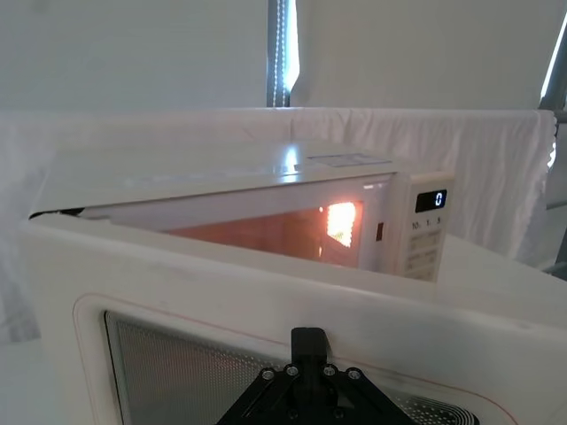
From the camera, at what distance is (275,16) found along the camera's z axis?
806 mm

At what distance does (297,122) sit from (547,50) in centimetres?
129.1

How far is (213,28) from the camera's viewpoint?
2.505 feet

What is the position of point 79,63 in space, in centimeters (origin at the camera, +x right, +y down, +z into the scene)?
(-39.7, -28.5, 66.5)

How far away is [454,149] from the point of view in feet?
3.038

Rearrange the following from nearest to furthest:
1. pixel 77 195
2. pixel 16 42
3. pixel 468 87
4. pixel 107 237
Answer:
pixel 107 237
pixel 77 195
pixel 16 42
pixel 468 87

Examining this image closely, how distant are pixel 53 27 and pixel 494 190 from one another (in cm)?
119.3

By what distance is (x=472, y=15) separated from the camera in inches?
43.44

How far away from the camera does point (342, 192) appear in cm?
36.9

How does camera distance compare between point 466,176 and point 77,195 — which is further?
point 466,176

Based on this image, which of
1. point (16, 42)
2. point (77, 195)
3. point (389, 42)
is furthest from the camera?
point (389, 42)

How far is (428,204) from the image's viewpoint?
1.345ft

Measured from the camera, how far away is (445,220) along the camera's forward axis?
433mm

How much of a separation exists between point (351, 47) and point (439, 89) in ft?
1.242

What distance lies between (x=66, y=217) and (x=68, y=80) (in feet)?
1.894

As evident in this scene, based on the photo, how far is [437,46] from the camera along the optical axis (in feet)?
3.494

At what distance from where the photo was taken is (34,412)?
377mm

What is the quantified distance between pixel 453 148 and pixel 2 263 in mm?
974

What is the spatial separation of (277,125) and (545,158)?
103.1 centimetres

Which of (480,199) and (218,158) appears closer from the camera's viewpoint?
(218,158)

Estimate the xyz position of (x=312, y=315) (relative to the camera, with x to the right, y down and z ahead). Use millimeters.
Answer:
(12, 50, 170)

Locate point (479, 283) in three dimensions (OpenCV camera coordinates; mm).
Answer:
(359, 134, 648)

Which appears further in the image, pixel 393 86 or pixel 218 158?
pixel 393 86
